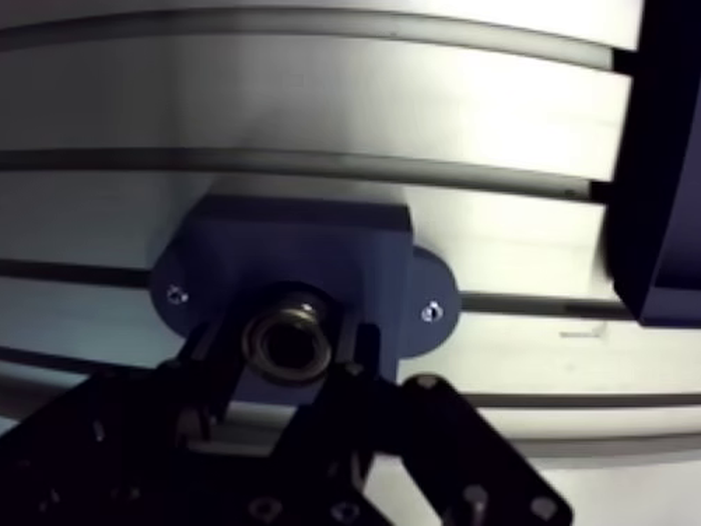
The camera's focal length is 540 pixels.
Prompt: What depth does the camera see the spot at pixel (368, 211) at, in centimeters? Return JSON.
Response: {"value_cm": 17.9}

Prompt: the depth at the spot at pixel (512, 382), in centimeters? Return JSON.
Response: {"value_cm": 22.1}

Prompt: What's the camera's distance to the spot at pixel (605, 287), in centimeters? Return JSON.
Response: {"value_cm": 19.9}

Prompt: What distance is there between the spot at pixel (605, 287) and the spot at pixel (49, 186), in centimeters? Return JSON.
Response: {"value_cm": 22.8}

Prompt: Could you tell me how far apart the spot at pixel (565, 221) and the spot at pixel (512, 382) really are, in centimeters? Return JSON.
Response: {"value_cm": 7.6}

